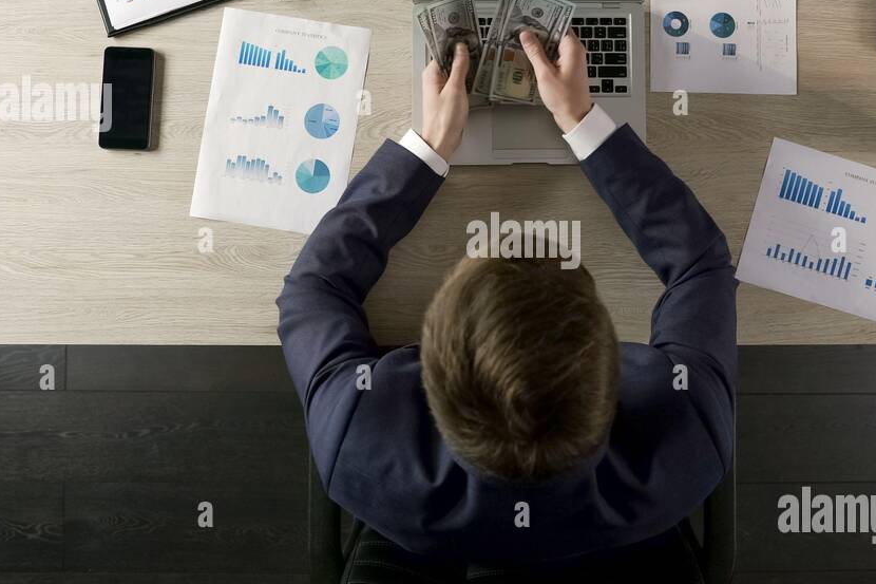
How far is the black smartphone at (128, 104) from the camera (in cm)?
115.9
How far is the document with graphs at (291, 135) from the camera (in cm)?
117.1
